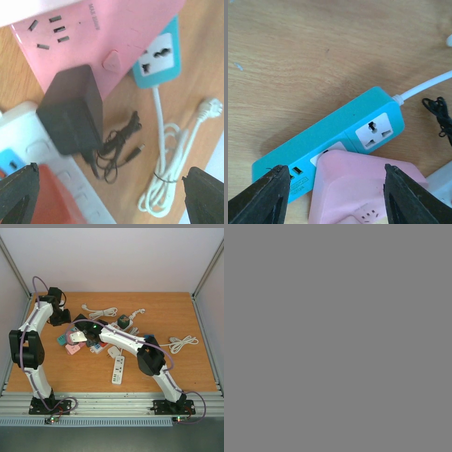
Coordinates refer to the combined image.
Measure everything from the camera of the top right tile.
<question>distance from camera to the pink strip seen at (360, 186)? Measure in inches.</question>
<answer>6.3 in</answer>
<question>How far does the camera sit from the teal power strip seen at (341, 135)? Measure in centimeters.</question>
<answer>16.5 cm</answer>
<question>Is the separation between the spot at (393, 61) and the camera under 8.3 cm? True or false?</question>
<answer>false</answer>
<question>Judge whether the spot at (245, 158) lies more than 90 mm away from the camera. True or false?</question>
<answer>true</answer>
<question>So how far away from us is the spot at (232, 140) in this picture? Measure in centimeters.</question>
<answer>19.5 cm</answer>
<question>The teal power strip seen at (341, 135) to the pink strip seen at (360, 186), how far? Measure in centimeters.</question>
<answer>4.7 cm</answer>
